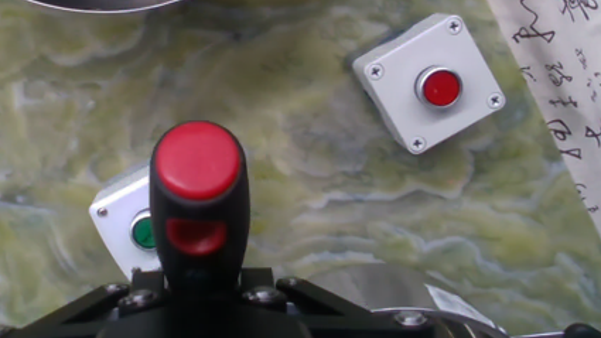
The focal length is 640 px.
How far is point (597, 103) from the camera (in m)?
0.520
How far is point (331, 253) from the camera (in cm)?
54.9
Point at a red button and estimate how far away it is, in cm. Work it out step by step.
Pixel: (440, 82)
Edges: (422, 88), (460, 88)
Size in pixels = 460 - 422 = 38 px
Real size ≈ 2.5 cm
Distance from the camera = focal length * real size / size in pixels = 640 * 2.5 / 38 = 42.1 cm
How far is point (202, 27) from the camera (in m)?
0.519
